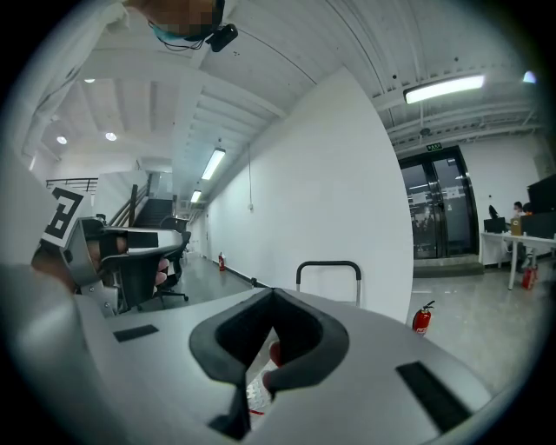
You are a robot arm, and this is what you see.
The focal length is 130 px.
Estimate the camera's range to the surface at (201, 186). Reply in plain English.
About 3.51 meters.
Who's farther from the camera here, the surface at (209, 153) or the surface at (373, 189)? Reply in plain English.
The more distant is the surface at (209, 153).
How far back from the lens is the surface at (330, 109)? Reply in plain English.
I'd estimate 1.00 meters.
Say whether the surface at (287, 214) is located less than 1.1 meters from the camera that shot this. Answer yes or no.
no
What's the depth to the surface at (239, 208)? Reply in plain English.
Its depth is about 2.36 meters.
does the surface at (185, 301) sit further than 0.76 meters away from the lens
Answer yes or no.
yes
